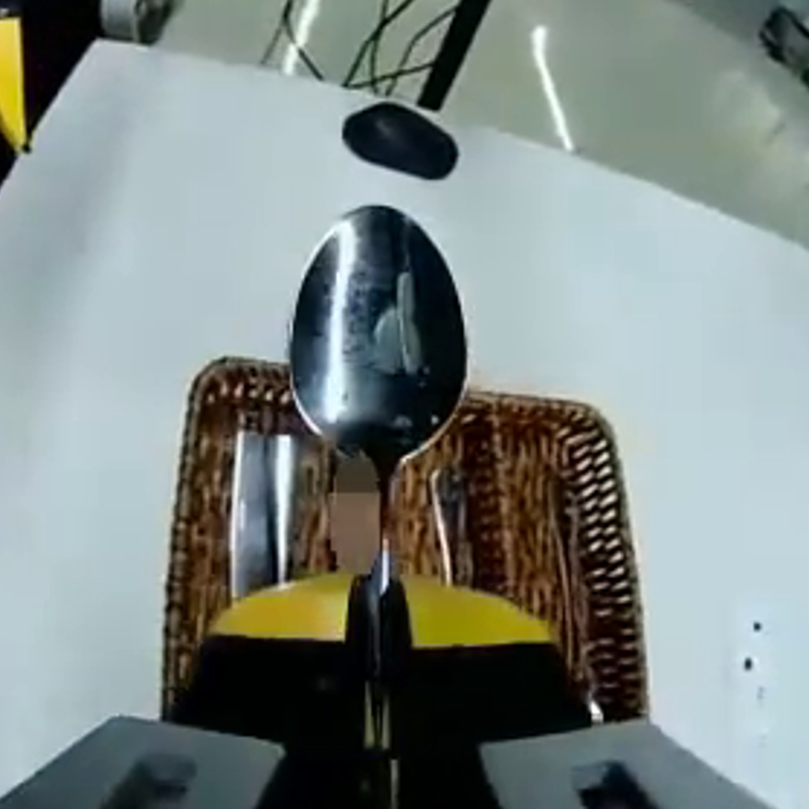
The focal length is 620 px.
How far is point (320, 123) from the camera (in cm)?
52.1
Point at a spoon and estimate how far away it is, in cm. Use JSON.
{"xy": [378, 323], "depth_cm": 14.2}
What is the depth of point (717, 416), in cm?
46.8
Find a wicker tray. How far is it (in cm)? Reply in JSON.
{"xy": [546, 546], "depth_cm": 35.3}
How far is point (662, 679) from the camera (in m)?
0.322
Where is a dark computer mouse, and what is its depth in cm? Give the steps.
Location: (390, 134)
Endpoints: (345, 120), (455, 157)
Apparent size = √((455 - 345)² + (157 - 120)²) = 116 px
Actual size ≈ 10.1 cm
Depth = focal length × actual size / apparent size = 620 × 10.1 / 116 = 54.0 cm
